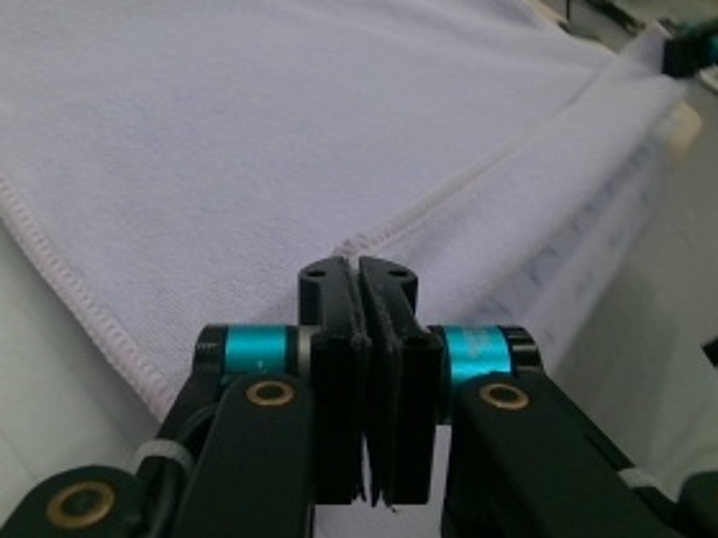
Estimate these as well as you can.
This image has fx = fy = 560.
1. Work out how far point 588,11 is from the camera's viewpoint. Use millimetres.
2799 millimetres.
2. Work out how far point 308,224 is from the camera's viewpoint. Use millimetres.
180 millimetres.
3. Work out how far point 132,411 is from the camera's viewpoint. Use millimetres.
123 millimetres.
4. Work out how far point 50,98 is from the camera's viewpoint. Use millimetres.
167 millimetres.
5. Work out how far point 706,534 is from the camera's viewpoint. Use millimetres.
58 millimetres.
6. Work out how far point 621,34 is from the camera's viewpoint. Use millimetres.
2775 millimetres.
